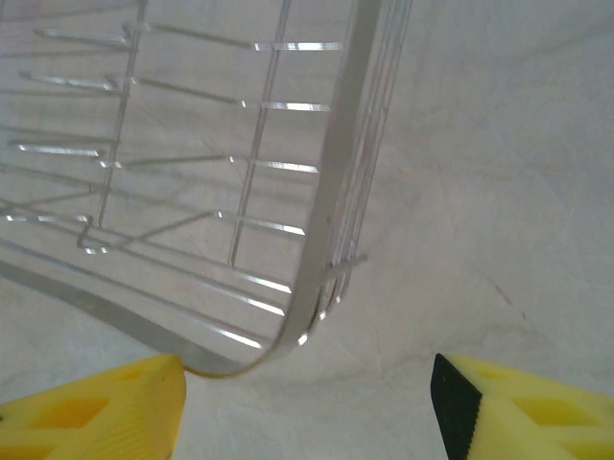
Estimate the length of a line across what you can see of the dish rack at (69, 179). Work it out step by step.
Real span ≈ 22.5 cm
Edge pixels: (205, 30), (205, 374)
Span in the image = 374 − 30 = 344 px
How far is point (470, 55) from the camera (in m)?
0.178
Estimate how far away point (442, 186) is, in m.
0.179
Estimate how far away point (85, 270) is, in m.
0.285
